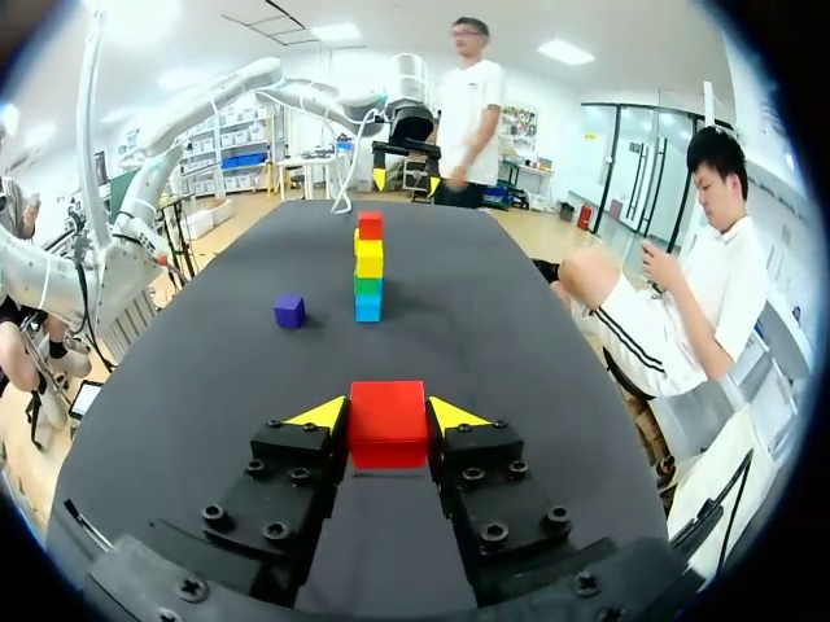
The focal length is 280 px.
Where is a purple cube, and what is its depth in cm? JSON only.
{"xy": [289, 310], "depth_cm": 31.7}
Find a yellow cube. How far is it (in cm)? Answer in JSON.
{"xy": [370, 249], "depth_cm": 32.9}
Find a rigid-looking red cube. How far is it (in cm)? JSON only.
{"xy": [387, 411], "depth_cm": 10.1}
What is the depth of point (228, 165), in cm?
370.5
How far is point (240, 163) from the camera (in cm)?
371.7
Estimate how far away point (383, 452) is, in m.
0.093
